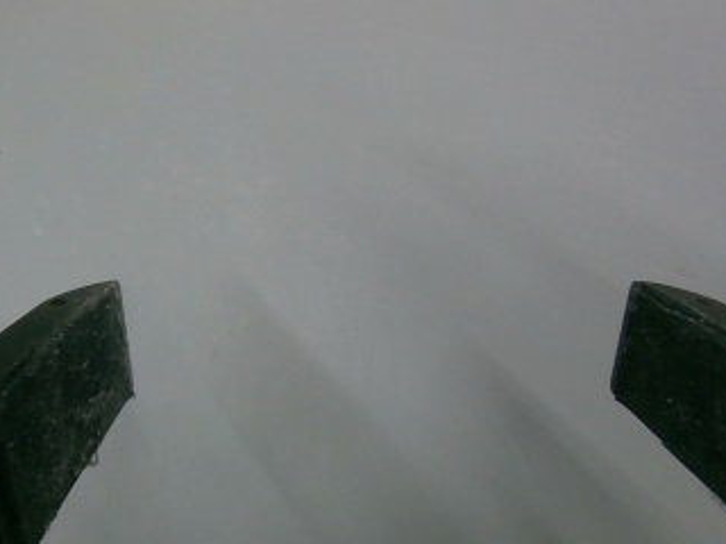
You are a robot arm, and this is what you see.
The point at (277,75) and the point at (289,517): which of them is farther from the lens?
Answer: The point at (277,75)
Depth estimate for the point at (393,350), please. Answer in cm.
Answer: 12.6 cm
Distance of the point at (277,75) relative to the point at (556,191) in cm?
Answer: 10.4 cm
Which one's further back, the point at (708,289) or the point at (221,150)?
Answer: The point at (221,150)
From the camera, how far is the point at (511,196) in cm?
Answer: 15.0 cm
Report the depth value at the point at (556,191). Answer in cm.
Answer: 15.1 cm
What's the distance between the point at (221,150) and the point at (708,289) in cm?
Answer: 14.7 cm
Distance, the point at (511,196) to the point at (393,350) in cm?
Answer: 6.1 cm
